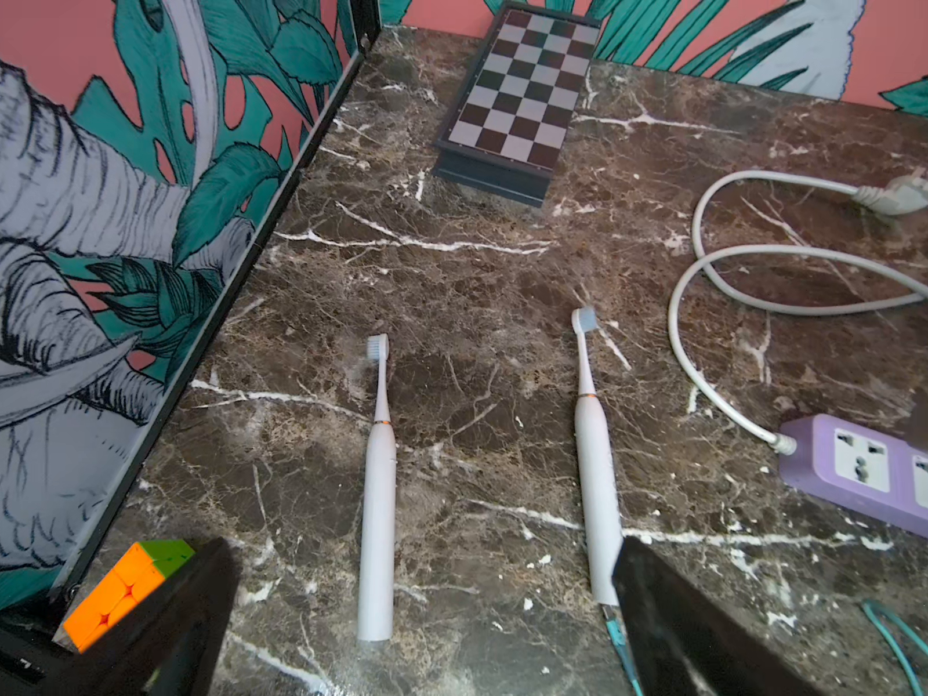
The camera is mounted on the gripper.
Input: Advance the TCP 8 inches along its approach direction: would it remain short of the chessboard at pixel (502, 134)?
Output: Yes.
Input: Quick sanity check: is the purple power strip at pixel (808, 470) closer than 5 inches to the end effector tips?
Output: No.
Input: Which way should the end effector shift to line up with the chessboard at pixel (502, 134), left or right?
Output: right
